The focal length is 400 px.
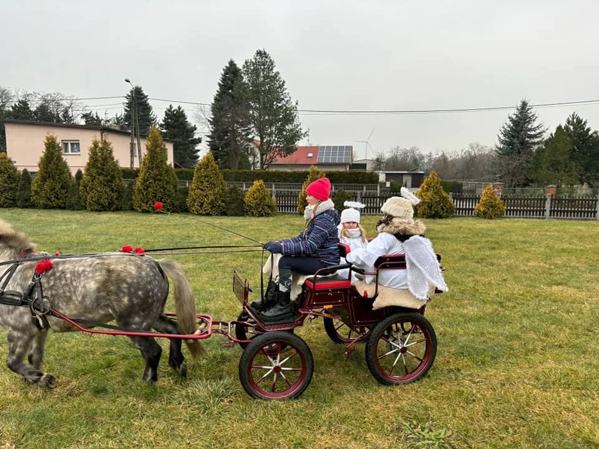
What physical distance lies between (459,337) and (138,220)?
1288 centimetres

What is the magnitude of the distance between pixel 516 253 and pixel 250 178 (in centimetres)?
2158

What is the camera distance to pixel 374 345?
3439 millimetres

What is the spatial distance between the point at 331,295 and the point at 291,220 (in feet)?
40.9

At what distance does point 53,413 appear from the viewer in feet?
10.2

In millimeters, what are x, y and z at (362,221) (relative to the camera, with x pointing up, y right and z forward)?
(110, 2490, 15648)

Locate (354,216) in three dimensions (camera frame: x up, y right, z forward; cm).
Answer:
(12, 79, 573)

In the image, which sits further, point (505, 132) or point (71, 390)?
point (505, 132)

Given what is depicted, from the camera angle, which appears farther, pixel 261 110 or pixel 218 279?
pixel 261 110

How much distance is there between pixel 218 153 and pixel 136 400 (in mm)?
38321

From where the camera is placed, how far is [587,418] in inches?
118

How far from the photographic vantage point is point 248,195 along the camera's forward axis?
17469mm

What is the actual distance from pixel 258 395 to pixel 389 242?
67.3 inches

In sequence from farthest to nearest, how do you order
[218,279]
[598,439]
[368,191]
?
[368,191] → [218,279] → [598,439]

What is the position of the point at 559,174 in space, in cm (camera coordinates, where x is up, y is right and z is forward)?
(408, 2138, 3275)

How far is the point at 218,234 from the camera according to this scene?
1190 centimetres

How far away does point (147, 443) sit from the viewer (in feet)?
9.16

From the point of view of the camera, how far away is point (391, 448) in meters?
2.74

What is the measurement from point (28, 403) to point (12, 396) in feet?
0.65

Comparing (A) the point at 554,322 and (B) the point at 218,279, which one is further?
(B) the point at 218,279

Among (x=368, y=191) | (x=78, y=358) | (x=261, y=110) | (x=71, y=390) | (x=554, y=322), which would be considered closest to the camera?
(x=71, y=390)

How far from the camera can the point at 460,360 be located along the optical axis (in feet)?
13.5

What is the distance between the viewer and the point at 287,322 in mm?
3545
